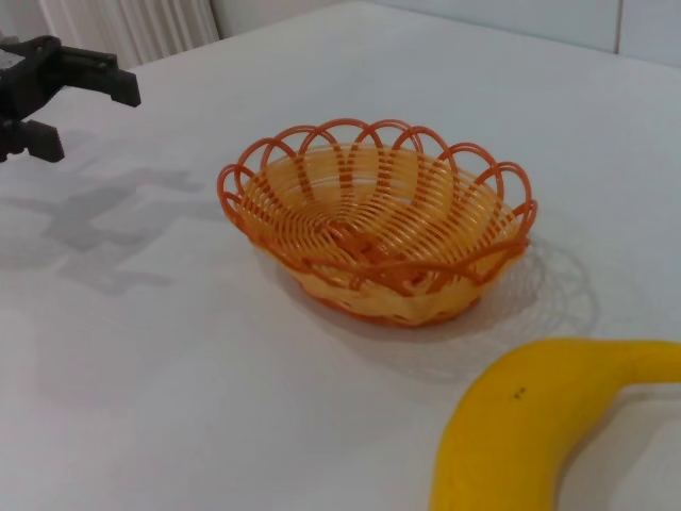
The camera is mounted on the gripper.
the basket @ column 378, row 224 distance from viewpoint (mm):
354
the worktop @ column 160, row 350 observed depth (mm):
308
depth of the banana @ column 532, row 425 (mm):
207
